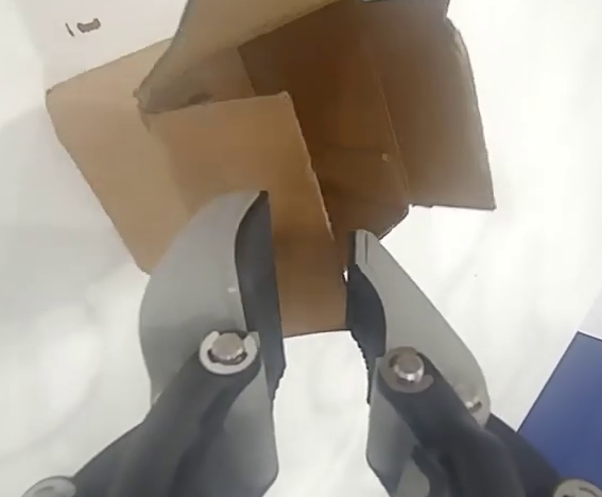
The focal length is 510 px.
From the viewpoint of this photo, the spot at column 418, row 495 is 7.9 cm away.
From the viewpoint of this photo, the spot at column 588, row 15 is 40.4 cm away.
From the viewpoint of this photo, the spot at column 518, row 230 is 41.8 cm away.
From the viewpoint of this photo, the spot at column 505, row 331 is 44.7 cm away.
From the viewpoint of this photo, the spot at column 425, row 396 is 8.1 cm away.
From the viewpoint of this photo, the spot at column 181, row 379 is 8.9 cm away.
